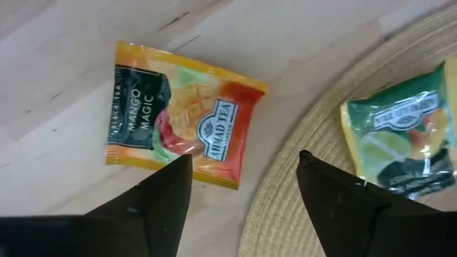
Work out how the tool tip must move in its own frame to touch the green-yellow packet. To land the fingertips on the green-yellow packet, translate the gripper 8.7 centimetres right, 0.3 centimetres up and 2.3 centimetres forward.
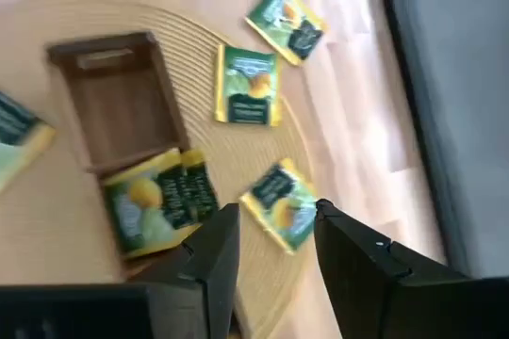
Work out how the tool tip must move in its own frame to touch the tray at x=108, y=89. To land the fingertips on the tray at x=108, y=89, translate the gripper 13.2 centimetres left, 2.6 centimetres up and 16.6 centimetres forward.
